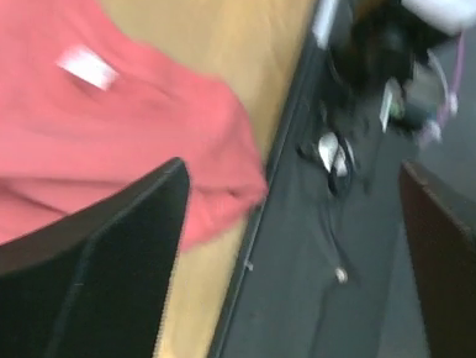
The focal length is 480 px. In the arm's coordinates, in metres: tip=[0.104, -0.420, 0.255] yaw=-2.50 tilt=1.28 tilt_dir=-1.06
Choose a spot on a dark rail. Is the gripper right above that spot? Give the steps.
Dark rail: at (297, 289)
Where the gripper would land: (180, 245)
Gap right in the picture ≈ 0.092 m
Gap up in the picture ≈ -0.029 m
Picture right, in the arm's axes = (cos(yaw), sin(yaw)) = (cos(-2.50), sin(-2.50)) = (-0.801, -0.598)
Picture up, in the arm's axes = (-sin(yaw), cos(yaw)) = (0.598, -0.801)
Move = gap right × picture right + gap up × picture up = 0.092 × (-0.801, -0.598) + (-0.029) × (0.598, -0.801) = (-0.091, -0.032) m
Goal = tip + move = (0.104, -0.420) + (-0.091, -0.032) = (0.013, -0.452) m
Distance to move = √((-0.091)² + (-0.032)²) = 0.096 m
Lined up (within 0.02 m)? 0.096 ≥ 0.02, so no
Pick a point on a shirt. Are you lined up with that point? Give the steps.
Shirt: at (0, 53)
Where the gripper would land: (180, 245)
Gap right in the picture ≈ -0.139 m
Gap up in the picture ≈ 0.125 m
Picture right, in the arm's axes = (cos(yaw), sin(yaw)) = (cos(-2.50), sin(-2.50)) = (-0.801, -0.598)
Picture up, in the arm's axes = (-sin(yaw), cos(yaw)) = (0.598, -0.801)
Move = gap right × picture right + gap up × picture up = -0.139 × (-0.801, -0.598) + 0.125 × (0.598, -0.801) = (0.186, -0.017) m
Goal = tip + move = (0.104, -0.420) + (0.186, -0.017) = (0.290, -0.437) m
Distance to move = √(0.186² + (-0.017)²) = 0.187 m
Lined up (within 0.02 m)? 0.187 ≥ 0.02, so no
